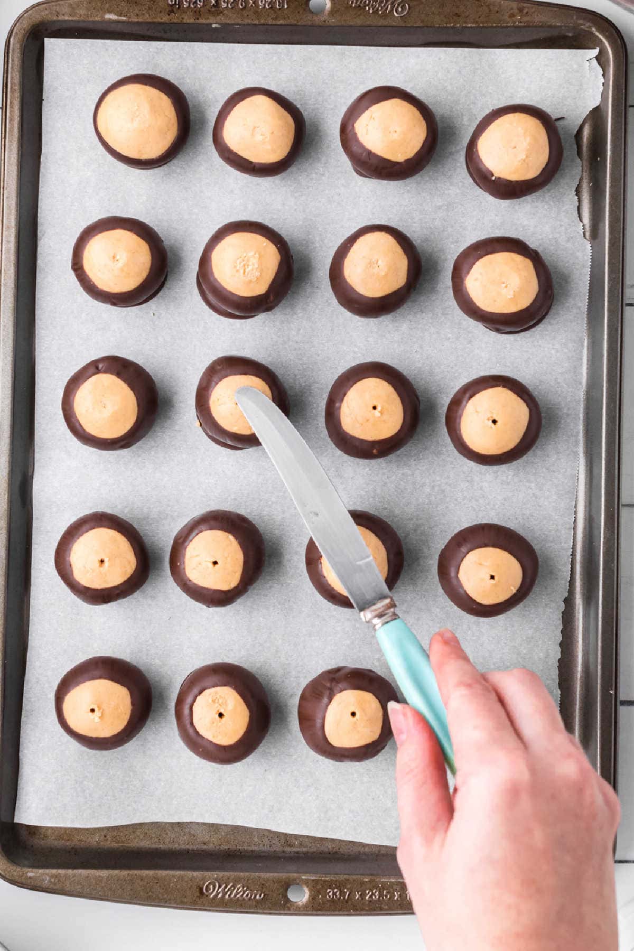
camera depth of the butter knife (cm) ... 43
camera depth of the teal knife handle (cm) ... 38
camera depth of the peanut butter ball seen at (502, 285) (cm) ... 48
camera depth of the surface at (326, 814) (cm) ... 49
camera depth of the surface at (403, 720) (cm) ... 36
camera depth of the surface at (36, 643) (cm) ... 50
